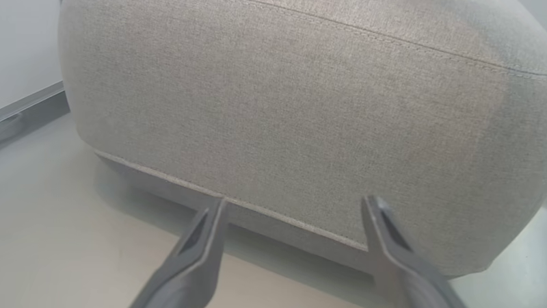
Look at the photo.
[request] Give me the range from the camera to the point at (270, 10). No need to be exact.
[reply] 276mm
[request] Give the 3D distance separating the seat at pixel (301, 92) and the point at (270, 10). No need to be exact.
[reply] 71mm
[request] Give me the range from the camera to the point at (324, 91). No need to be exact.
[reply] 272mm
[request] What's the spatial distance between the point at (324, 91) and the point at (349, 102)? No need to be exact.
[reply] 22mm
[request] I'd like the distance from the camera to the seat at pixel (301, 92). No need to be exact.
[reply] 278mm
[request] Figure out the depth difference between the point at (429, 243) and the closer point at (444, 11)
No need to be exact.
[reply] 43mm
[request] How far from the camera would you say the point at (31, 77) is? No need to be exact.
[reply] 599mm
